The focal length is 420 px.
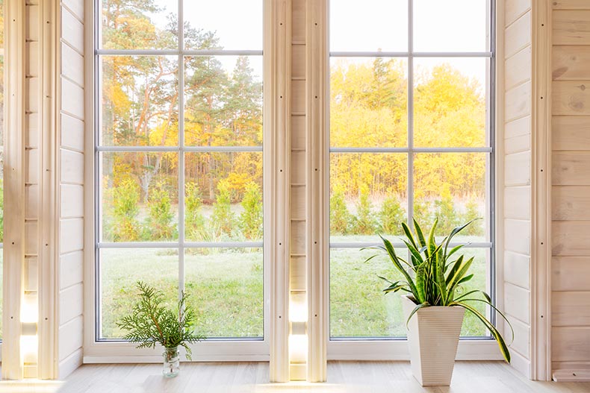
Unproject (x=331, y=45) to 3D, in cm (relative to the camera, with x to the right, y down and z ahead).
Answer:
(18, -74, 210)

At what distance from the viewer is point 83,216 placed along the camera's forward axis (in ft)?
6.74

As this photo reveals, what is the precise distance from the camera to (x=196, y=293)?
6.86ft

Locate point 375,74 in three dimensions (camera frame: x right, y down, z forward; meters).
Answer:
(0.40, -0.61, 2.10)

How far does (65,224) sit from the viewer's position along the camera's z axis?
6.23 feet

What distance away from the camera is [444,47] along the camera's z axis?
6.95ft

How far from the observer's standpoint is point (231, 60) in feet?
6.81

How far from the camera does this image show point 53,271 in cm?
183

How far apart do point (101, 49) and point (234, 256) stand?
1.21 m

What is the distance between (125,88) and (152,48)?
0.77ft

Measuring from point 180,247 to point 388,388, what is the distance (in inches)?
45.2

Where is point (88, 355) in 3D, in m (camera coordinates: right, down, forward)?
(-1.01, 0.77, 2.07)

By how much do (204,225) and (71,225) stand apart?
0.60m

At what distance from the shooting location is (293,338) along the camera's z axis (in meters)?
1.87

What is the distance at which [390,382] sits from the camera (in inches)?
72.3

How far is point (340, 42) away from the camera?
2104 mm

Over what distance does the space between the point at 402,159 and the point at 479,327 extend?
3.04 ft

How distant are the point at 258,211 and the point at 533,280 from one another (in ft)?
4.19
